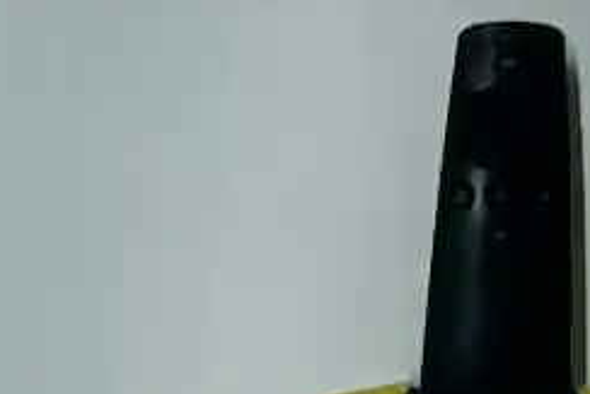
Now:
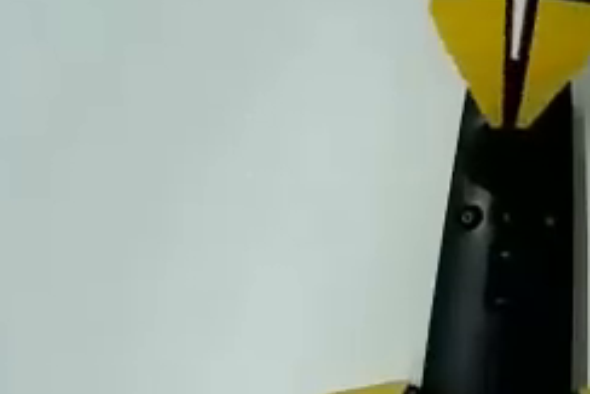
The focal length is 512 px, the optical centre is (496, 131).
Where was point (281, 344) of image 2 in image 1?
[345, 352]
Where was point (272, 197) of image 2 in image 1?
[307, 194]
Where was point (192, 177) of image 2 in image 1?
[215, 180]
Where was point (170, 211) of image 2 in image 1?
[197, 221]
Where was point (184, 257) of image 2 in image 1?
[222, 270]
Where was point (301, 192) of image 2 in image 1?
[339, 185]
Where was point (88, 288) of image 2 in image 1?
[120, 316]
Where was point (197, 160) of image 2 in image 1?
[217, 161]
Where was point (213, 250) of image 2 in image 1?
[253, 259]
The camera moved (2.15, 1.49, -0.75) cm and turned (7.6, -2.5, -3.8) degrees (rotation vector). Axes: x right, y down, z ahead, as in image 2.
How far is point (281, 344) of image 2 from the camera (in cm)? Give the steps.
Match in image 1: (345, 352)
Lens distortion: too large to triangulate
Depth by eye: about 13.4 cm
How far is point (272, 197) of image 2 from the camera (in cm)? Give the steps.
Match in image 1: (307, 194)
Lens distortion: too large to triangulate
Depth by eye: about 16.6 cm
